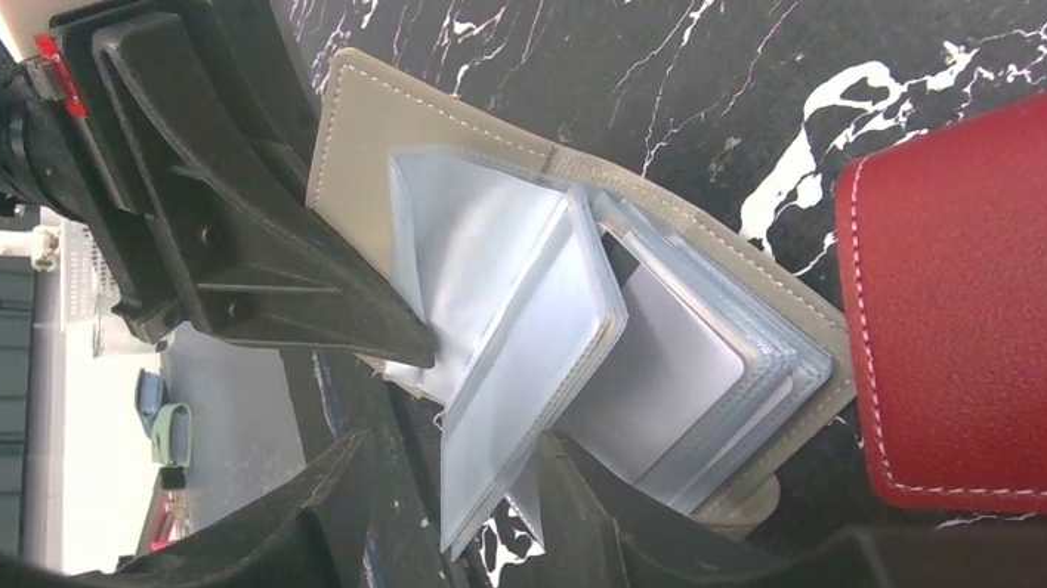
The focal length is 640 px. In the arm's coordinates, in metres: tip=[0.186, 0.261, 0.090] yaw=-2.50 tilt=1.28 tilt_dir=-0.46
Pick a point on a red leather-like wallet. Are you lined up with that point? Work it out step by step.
Red leather-like wallet: pixel (964, 203)
Where the gripper would land if it went straight down: (504, 443)
Gap right in the image ≈ 0.090 m
Gap up in the image ≈ 0.038 m
Image right, in the arm's axes = (cos(yaw), sin(yaw)) = (cos(-2.50), sin(-2.50)) = (-0.801, -0.598)
Image up, in the arm's axes = (-sin(yaw), cos(yaw)) = (0.598, -0.801)
Move = gap right × image right + gap up × image up = 0.090 × (-0.801, -0.598) + 0.038 × (0.598, -0.801) = (-0.049, -0.084) m
New position = tip + move = (0.186, 0.261) + (-0.049, -0.084) = (0.137, 0.177) m
Distance to move = √((-0.049)² + (-0.084)²) = 0.097 m
Lined up (within 0.02 m)? 0.097 ≥ 0.02, so no
